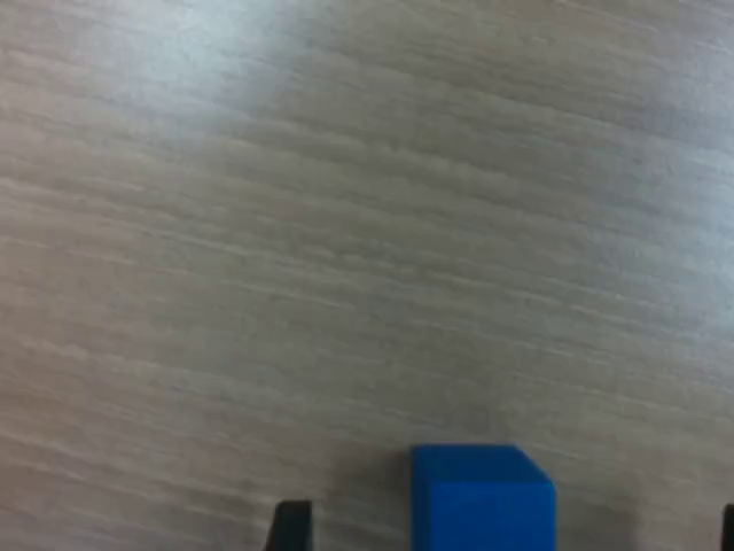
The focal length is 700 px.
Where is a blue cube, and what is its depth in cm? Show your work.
Position in the image: (483, 498)
Edge pixels: (412, 497), (555, 497)
Size in the image = 555 - 412 = 143 px
Real size ≈ 3.1 cm
Distance from the camera = focal length · real size / size in the image = 700 · 3.1 / 143 = 15.2 cm
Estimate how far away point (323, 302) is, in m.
0.161
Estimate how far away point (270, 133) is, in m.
0.159
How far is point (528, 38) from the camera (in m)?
0.161
